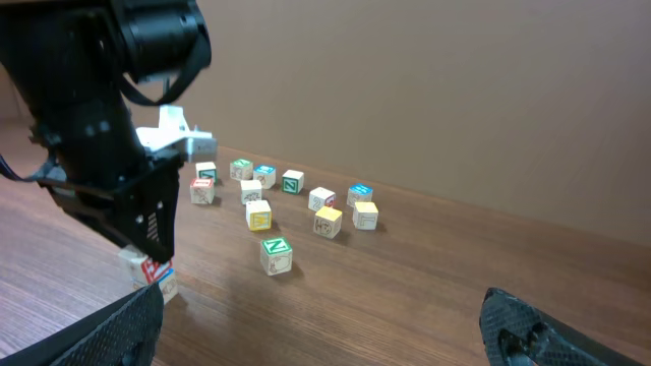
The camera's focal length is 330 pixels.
The estimated depth of the point at (347, 272) from the camera is 0.394 m.
Given the point at (419, 187) and the point at (580, 334), the farther one from the lens is the point at (419, 187).
Comparing the point at (38, 313) and the point at (264, 215), the more distant object is the point at (264, 215).
The photo places the point at (314, 122) at a depth of 0.654 m.
